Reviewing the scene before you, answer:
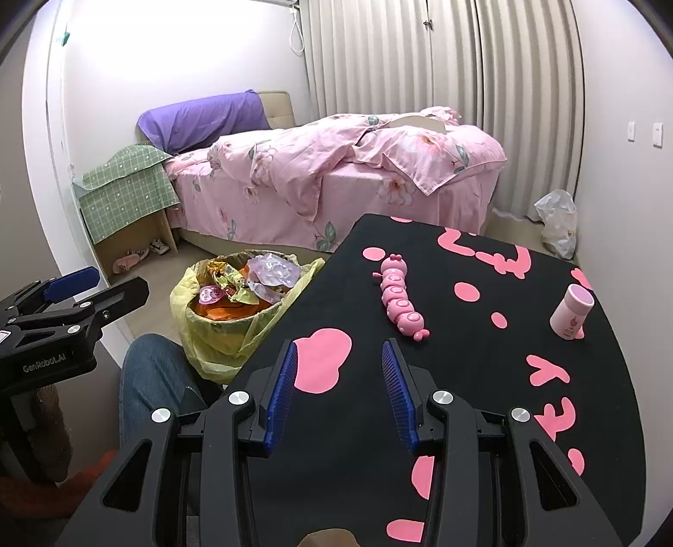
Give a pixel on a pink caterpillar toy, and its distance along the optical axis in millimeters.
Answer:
(401, 302), 312 millimeters

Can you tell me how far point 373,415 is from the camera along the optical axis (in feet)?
0.720

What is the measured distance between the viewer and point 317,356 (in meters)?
0.279

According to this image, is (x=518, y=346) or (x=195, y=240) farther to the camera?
(x=195, y=240)

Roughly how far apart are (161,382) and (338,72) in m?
2.919

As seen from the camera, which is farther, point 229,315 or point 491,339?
point 229,315

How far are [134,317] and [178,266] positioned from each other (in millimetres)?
494

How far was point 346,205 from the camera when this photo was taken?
2.455 ft

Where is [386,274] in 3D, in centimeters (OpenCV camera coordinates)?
(6.9, 0.2, 36.7)

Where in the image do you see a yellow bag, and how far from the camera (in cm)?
(217, 336), 35.1 cm

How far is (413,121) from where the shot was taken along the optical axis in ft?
2.394

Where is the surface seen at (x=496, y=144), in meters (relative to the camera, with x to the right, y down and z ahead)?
(0.651, -0.532, 0.859)

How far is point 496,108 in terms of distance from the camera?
5.113 feet

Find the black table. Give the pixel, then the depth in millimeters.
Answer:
(468,380), 245 millimeters

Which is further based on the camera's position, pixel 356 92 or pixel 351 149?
pixel 356 92

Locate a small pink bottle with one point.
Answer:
(572,312)

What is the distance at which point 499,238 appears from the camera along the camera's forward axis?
158.9cm

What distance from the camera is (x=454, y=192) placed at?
0.583 m

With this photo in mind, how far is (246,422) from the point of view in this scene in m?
0.068

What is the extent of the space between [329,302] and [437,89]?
7.672ft

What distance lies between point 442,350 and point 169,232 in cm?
189.6
